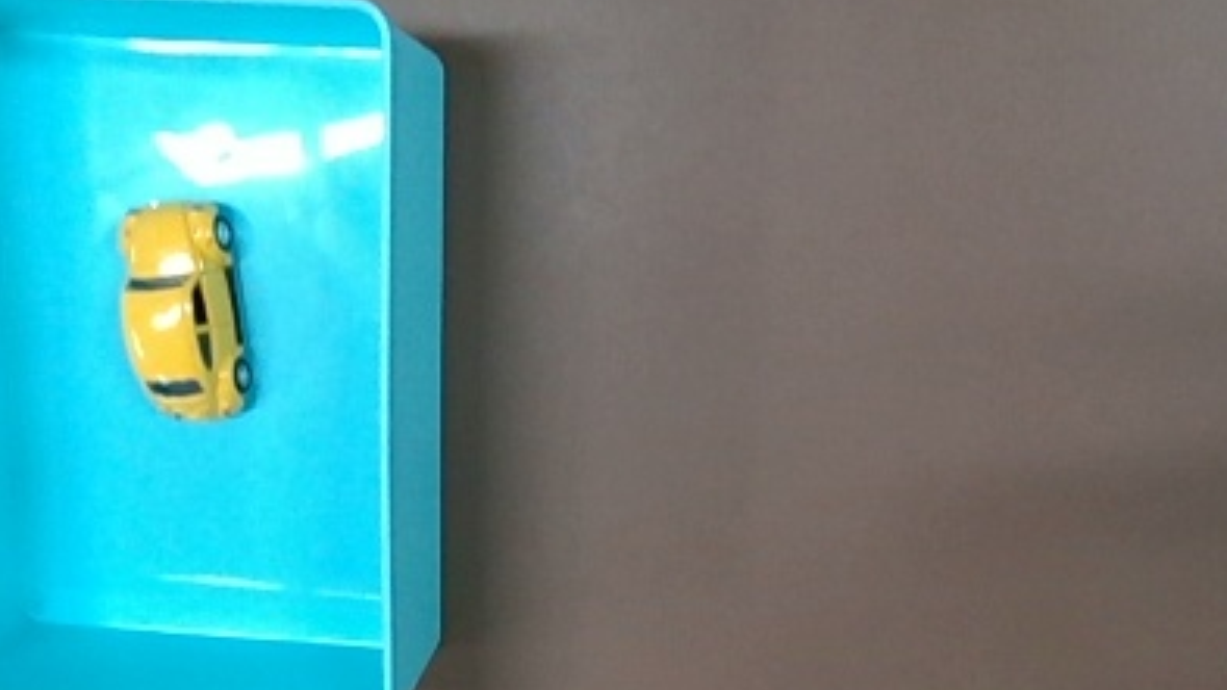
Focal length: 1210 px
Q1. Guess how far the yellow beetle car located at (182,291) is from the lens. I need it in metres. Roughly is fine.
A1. 0.56 m

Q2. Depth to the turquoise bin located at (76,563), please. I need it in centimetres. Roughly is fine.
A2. 62 cm

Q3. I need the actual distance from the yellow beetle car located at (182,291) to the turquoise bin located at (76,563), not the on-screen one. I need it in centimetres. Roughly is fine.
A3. 17 cm

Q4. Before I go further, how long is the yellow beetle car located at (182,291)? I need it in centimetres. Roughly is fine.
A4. 10 cm

